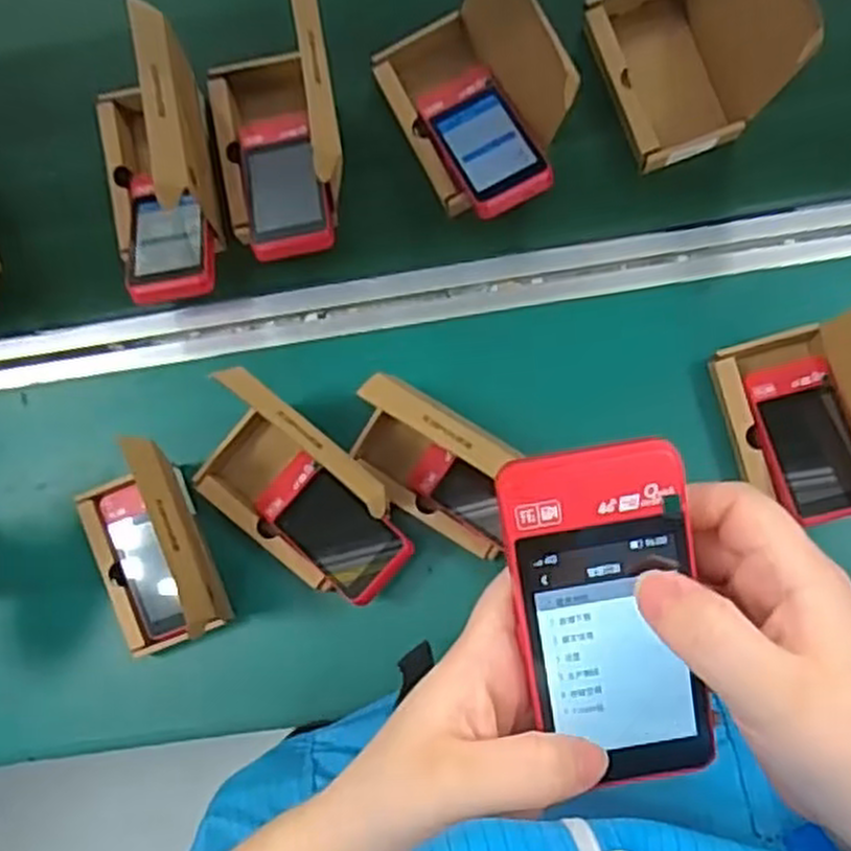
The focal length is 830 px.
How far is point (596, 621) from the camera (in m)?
0.282
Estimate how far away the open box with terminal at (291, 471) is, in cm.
60.9
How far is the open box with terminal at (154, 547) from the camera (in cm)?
60.4
